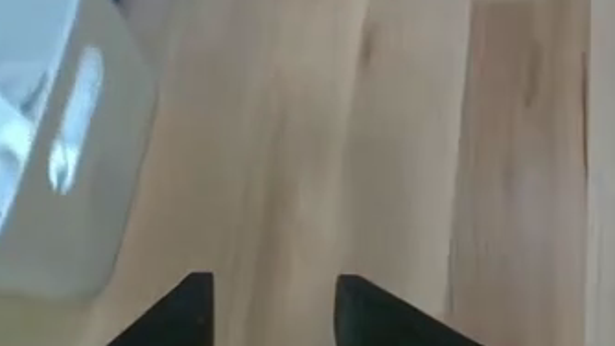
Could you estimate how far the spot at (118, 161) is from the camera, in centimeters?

24.7 centimeters

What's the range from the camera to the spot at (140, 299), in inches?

9.6 inches

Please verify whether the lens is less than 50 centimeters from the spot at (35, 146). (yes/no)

yes

